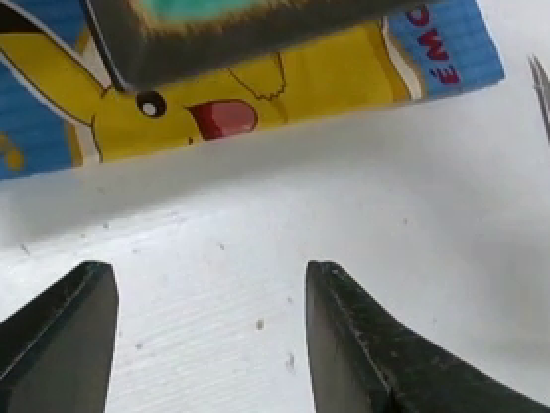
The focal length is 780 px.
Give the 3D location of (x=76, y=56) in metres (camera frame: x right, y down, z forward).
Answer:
(-0.106, -0.080, 0.406)

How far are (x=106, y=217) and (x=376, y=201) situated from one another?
0.578 feet

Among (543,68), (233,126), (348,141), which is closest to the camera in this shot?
(233,126)

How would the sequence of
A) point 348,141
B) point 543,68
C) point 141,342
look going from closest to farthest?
point 141,342 → point 348,141 → point 543,68

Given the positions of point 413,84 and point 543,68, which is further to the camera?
point 543,68

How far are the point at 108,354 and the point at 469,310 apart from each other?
394mm

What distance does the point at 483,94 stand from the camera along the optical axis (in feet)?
1.869

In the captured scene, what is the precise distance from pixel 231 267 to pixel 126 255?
6.0 cm

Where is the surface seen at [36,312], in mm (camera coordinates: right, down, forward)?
(-34, 15, 111)

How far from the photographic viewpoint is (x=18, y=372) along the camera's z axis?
8.9cm

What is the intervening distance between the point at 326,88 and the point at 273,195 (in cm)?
8.4

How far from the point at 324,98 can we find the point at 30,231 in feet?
0.664

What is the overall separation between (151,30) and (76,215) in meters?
0.117

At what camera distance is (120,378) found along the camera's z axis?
372mm

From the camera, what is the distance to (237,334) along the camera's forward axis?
411 millimetres

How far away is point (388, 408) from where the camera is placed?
0.079 m

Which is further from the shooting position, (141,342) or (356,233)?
(356,233)

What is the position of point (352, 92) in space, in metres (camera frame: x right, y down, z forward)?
(0.049, -0.073, 0.496)

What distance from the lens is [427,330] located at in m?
0.478

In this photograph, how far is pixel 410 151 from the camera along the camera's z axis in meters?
0.515

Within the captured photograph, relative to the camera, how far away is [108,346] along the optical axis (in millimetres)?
143

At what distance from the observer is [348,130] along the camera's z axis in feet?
1.614

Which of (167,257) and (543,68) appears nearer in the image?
(167,257)
